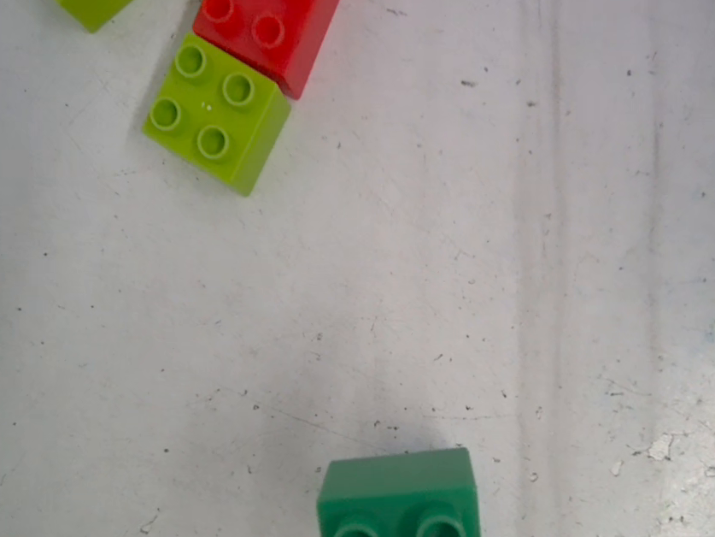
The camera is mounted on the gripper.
The range from the camera to the spot at x=501, y=514 is 6.9 in.
The Euclidean distance from the spot at x=467, y=385 to the spot at x=550, y=492 measures 1.7 in.
Between the spot at x=293, y=42 and the spot at x=297, y=425, the distance is 4.2 in.
The depth of the spot at x=566, y=36 is 7.3 in.
The spot at x=550, y=492 is at a depth of 6.9 in.
